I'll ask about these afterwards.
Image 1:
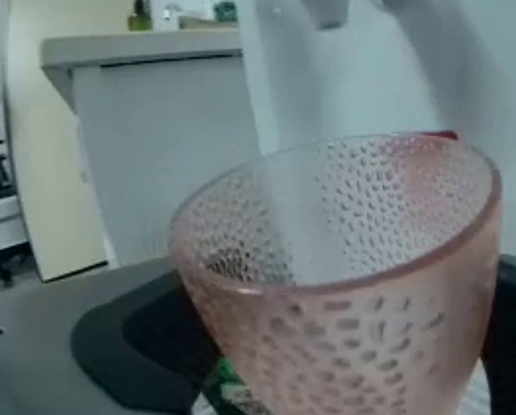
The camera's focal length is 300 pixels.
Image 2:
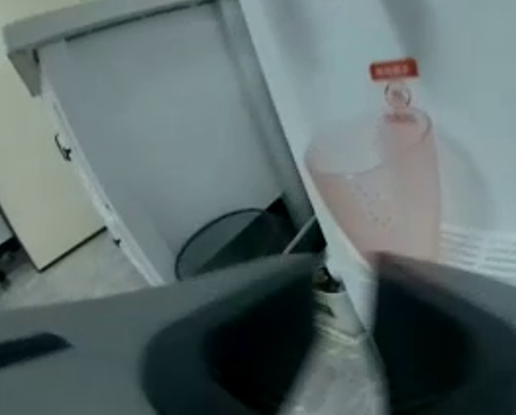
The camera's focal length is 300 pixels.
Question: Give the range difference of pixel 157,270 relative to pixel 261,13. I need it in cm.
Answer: 50.5

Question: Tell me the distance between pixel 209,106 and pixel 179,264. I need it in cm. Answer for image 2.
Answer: 35.8

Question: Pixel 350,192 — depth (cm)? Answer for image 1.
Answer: 10.1

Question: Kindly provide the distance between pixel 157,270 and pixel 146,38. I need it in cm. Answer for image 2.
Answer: 48.0

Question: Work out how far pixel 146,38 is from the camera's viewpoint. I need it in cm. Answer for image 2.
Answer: 55.9

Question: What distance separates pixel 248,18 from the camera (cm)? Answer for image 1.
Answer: 14.3

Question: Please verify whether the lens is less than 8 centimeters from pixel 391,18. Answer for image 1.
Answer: No

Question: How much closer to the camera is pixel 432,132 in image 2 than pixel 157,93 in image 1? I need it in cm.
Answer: 41.6

